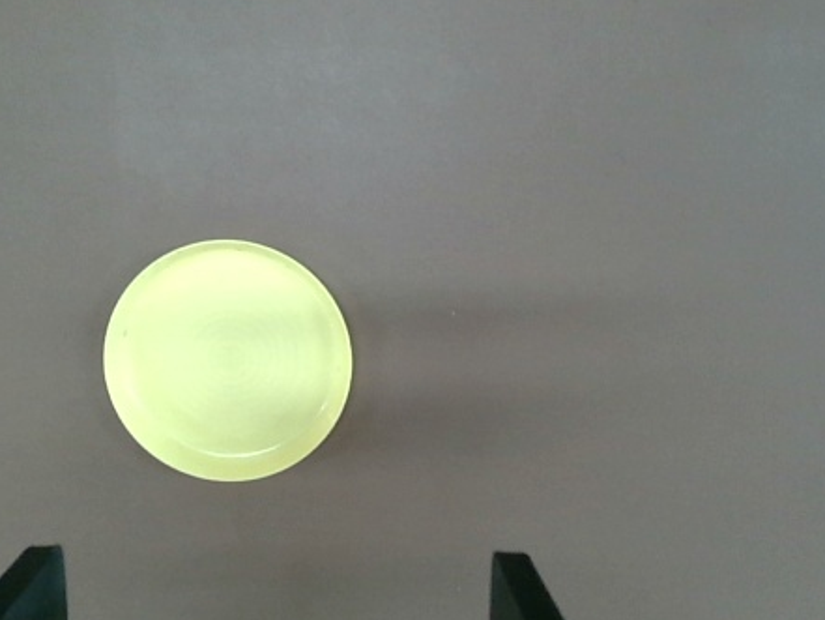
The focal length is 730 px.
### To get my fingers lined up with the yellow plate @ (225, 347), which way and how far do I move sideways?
Left 6.7 cm.

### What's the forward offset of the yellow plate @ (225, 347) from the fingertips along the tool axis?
Roughly 38.9 cm.

